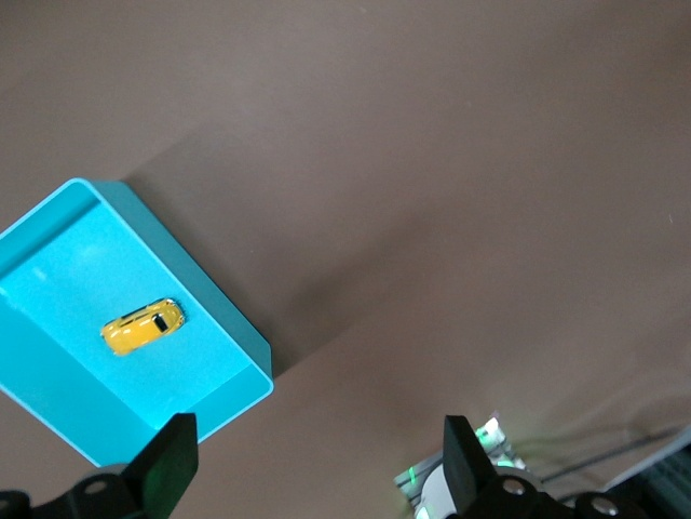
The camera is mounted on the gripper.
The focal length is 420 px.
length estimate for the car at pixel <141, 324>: 4.2 inches
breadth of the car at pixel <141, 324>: 1.8 inches
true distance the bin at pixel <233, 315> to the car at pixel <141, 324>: 4.6 inches
